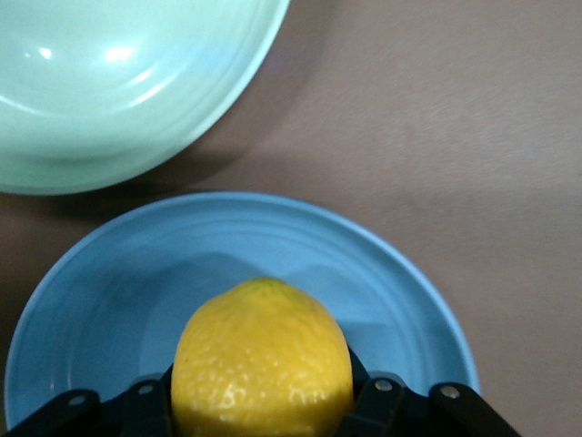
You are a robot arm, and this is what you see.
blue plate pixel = (127, 291)
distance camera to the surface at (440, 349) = 14.9cm
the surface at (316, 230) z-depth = 14.9cm
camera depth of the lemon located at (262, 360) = 10.8cm
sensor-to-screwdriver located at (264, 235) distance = no screwdriver visible
